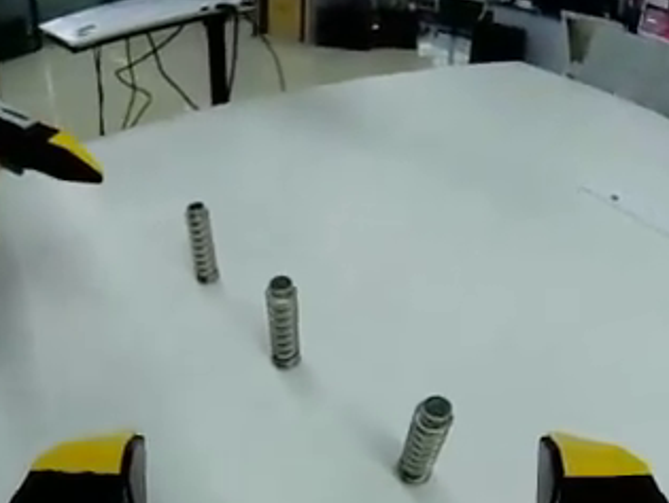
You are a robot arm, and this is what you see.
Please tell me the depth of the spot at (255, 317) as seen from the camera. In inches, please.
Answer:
11.0
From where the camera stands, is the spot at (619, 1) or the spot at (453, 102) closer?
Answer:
spot at (453, 102)
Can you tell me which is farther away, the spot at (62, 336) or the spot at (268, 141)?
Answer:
spot at (268, 141)
